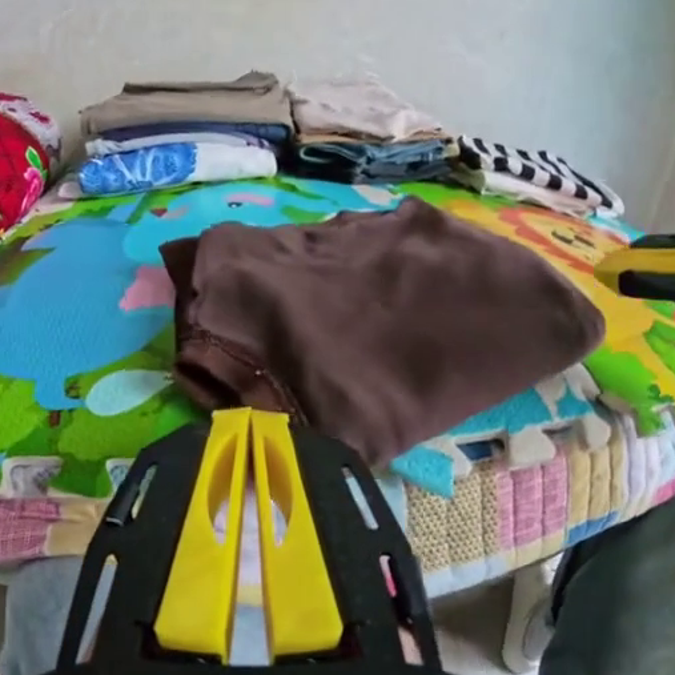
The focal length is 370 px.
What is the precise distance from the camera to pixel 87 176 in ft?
2.335

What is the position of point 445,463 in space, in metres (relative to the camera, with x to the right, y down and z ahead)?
(0.090, 0.098, 0.287)

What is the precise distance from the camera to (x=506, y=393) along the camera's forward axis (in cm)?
32.1

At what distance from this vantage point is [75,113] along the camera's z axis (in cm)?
93.7

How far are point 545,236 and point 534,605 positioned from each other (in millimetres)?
879

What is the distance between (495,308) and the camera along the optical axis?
373mm

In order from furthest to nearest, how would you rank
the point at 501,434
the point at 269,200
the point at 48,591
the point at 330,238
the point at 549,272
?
the point at 269,200, the point at 330,238, the point at 549,272, the point at 501,434, the point at 48,591

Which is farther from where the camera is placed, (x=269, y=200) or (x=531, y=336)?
(x=269, y=200)

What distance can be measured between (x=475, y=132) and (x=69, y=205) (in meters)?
1.403

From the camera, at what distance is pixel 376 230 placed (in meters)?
0.531

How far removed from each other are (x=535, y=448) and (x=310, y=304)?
0.811ft

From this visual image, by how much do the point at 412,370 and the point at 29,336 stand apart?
406 mm

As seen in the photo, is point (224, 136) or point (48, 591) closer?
point (48, 591)

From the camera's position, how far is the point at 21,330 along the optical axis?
33.4cm

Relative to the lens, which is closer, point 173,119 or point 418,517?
point 418,517

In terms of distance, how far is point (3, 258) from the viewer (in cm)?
48.1

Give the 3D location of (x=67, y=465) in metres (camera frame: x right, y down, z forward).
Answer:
(-0.207, 0.093, 0.224)

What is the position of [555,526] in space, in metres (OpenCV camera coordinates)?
(0.233, 0.176, 0.319)

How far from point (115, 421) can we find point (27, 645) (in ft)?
0.611

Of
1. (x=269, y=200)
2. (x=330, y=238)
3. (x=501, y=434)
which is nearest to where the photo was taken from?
(x=501, y=434)

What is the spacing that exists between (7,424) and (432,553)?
391 millimetres

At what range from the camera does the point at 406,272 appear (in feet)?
1.378

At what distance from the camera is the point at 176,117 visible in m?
0.762
